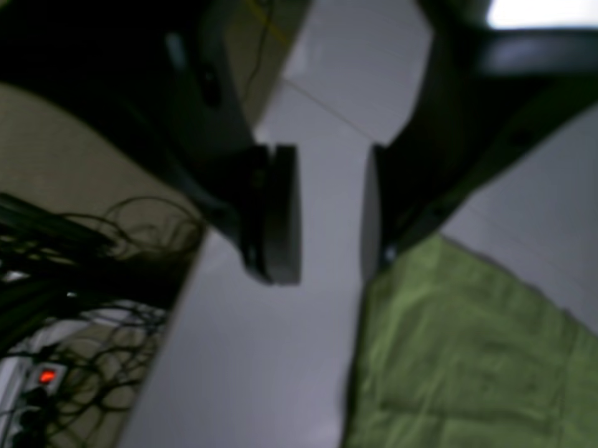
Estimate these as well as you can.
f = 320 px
* **the surface at (x=204, y=256) to the surface at (x=195, y=326) straight line (centimetres):** 3.0
* **the surface at (x=203, y=320) distance from lens (centimetres):** 15.0
* **camera proximity the surface at (x=204, y=256) vs the surface at (x=374, y=285):** surface at (x=204, y=256)
